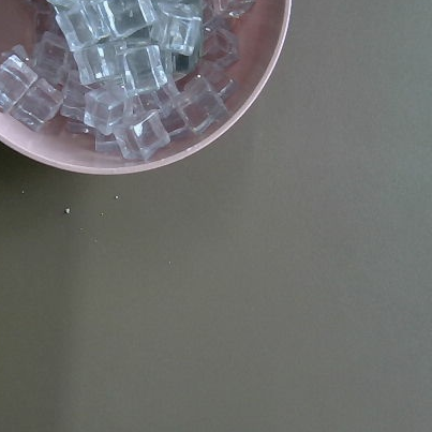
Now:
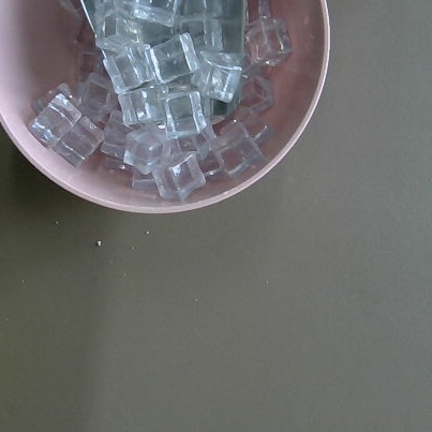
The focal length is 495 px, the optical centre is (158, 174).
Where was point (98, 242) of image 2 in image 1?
[66, 210]
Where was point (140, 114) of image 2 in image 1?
[98, 72]
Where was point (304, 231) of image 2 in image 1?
[276, 188]
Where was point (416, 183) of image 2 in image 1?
[386, 135]
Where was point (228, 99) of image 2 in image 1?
[189, 52]
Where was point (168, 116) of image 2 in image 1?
[127, 72]
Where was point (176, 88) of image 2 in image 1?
[135, 44]
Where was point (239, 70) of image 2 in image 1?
[198, 20]
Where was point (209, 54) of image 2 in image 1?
[167, 5]
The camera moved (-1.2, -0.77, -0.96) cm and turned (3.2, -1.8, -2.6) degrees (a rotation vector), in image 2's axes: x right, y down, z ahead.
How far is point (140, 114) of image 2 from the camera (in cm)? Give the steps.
In image 1: (98, 72)
Lens distortion: small
Corrected for the turn = (98, 72) rotated by (-3.2, 1.8, 2.6) degrees = (118, 99)
Disparity in x = 118 - 140 = -22 px
Pixels from centre = 118 - 158 = -40 px
Depth = (focal length * move right - pixels from centre * move ahead) / disparity = (495 * (-1.2) - (-40) * (-0.96)) / (-22) = (-594 - 38.4) / (-22) = -632.4 / (-22) = 28.7 cm
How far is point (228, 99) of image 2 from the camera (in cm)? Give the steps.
In image 1: (189, 52)
Lens distortion: small
Corrected for the turn = (189, 52) rotated by (-3.2, 1.8, 2.6) degrees = (209, 83)
Disparity in x = 209 - 228 = -19 px
Pixels from centre = 209 - 158 = 51 px
Depth = (focal length * move right - pixels from centre * move ahead) / disparity = (495 * (-1.2) - 51 * (-0.96)) / (-19) = (-594 - (-48.96)) / (-19) = -545.04 / (-19) = 28.7 cm
